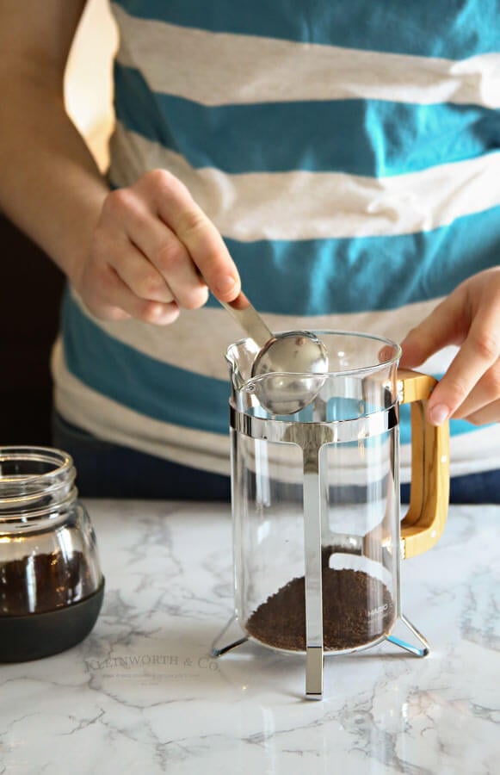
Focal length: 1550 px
Operator: What's the camera depth reading for the wooden handle at (x=423, y=468)?
Robot: 0.86 m
Operator: The french press at (x=329, y=501) — depth?
Robot: 0.85 m
Operator: The metal coffee scoop at (x=281, y=361) and the wooden handle at (x=423, y=468): distance?
Robot: 0.10 m
Operator: Distance, the metal frame of french press at (x=315, y=504) to the metal leg of french press at (x=313, y=573)?
Robot: 0.04 m
